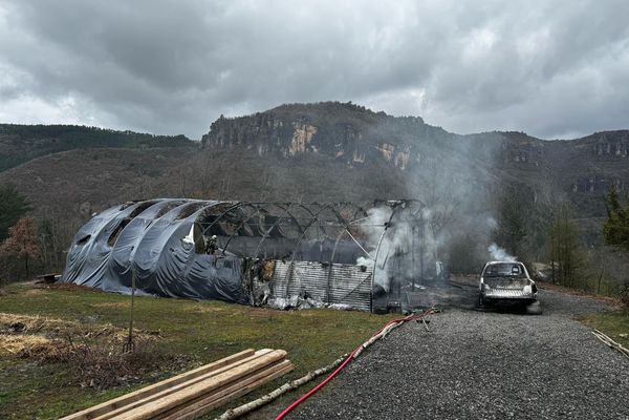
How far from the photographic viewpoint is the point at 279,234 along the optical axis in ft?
74.4

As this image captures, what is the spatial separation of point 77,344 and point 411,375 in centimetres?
650

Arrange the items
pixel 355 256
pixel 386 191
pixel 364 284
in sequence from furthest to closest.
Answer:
pixel 386 191
pixel 355 256
pixel 364 284

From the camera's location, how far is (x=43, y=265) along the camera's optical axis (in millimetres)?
35438

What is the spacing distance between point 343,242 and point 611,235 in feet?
33.2

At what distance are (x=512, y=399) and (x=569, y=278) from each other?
28237mm

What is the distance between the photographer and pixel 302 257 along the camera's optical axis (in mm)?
20109

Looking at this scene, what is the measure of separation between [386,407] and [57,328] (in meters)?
8.38

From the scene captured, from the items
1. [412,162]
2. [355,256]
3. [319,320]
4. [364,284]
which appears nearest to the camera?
[319,320]

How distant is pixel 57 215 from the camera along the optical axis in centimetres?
4719

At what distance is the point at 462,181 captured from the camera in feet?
119

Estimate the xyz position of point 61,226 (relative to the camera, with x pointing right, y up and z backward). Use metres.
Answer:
(-24.55, -1.58, -40.69)

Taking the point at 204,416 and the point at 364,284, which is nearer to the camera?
the point at 204,416

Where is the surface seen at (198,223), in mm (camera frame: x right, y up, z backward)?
(-5491, -621, -19891)

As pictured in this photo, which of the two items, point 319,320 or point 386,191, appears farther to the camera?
point 386,191

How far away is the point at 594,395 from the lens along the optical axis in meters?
5.85

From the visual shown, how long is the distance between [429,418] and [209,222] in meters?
17.8

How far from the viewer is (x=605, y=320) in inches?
468

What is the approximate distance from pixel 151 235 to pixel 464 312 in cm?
1371

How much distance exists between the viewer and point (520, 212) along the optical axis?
31.6 m

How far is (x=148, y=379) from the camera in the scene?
653cm

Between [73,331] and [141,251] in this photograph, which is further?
[141,251]

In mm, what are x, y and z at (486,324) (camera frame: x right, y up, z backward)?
(4456, -2966, -10844)
